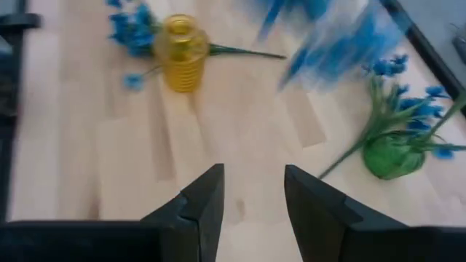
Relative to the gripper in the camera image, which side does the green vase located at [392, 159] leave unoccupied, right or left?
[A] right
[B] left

B

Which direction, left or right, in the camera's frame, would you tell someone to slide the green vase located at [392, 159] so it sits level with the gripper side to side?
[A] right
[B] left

B

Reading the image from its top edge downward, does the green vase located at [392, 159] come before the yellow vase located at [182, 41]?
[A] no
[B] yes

A

